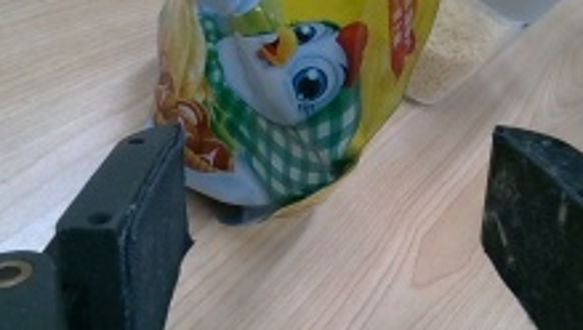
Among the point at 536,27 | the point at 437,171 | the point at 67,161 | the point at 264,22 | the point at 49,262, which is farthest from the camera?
the point at 536,27

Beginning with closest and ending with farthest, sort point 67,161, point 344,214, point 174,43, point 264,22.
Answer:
point 264,22, point 174,43, point 67,161, point 344,214

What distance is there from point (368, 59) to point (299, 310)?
0.335 feet

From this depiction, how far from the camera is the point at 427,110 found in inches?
11.44

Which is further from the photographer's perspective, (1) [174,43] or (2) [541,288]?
(1) [174,43]

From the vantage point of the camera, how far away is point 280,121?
0.16 m

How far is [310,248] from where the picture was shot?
225 millimetres

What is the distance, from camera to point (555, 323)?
0.280ft

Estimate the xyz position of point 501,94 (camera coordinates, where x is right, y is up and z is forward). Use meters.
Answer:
(0.117, 0.039, 0.324)

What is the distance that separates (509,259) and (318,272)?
0.419 ft

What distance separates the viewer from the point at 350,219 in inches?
9.40

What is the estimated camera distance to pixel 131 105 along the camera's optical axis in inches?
8.71

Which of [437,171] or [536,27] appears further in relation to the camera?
[536,27]

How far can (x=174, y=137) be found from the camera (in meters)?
0.10

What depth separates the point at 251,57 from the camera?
0.16 metres

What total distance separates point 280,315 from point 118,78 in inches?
4.32

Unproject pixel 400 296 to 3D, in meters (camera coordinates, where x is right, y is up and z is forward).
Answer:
(0.043, -0.052, 0.232)

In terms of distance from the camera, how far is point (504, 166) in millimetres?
99

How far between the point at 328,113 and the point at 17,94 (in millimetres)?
120

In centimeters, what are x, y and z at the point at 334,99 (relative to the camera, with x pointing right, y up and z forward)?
(1.1, 1.7, 15.0)

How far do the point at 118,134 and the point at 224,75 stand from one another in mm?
68

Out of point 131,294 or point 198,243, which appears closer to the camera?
point 131,294
